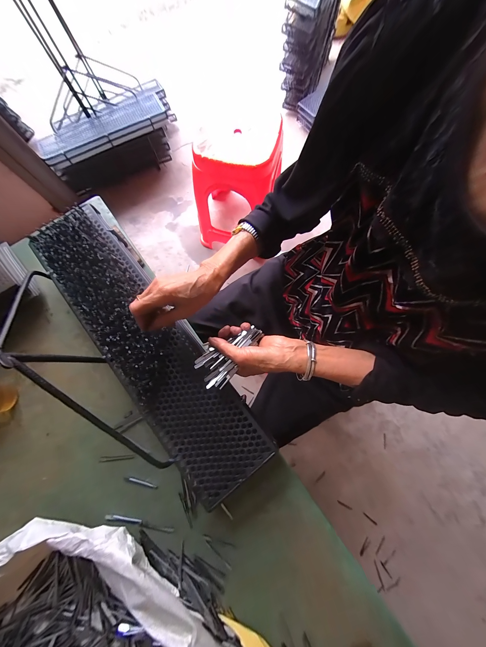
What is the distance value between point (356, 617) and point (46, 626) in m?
0.504

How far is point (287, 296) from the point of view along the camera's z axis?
0.442 meters

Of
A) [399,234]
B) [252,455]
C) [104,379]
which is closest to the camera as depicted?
[399,234]

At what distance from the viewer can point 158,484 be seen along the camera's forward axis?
38.9 cm

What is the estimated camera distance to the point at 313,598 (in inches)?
14.00

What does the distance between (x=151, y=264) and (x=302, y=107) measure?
4.538 ft

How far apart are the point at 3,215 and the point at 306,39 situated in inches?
72.05

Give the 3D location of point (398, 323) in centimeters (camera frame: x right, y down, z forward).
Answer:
(19.8, 0.1, 26.6)

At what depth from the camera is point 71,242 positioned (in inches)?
15.52

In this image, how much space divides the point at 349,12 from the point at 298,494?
9.071 feet

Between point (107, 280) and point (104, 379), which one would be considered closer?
point (107, 280)

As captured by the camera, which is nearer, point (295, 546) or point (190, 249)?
point (295, 546)

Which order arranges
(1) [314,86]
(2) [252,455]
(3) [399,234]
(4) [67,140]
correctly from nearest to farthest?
(3) [399,234]
(2) [252,455]
(4) [67,140]
(1) [314,86]

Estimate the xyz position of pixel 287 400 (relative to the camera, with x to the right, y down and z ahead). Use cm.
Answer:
(11.6, 20.0, 54.0)

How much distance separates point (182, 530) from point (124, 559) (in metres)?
0.096

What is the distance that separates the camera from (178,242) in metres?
1.195

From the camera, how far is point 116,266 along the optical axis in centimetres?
38.9

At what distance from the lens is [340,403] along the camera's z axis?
50.6 cm

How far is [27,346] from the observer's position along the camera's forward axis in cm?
42.6

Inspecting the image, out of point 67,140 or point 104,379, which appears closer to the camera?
point 104,379

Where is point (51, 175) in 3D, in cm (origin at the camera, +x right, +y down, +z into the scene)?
(-89.7, -69.6, 97.8)

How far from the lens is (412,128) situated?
0.527 feet

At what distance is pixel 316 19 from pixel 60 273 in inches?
71.29
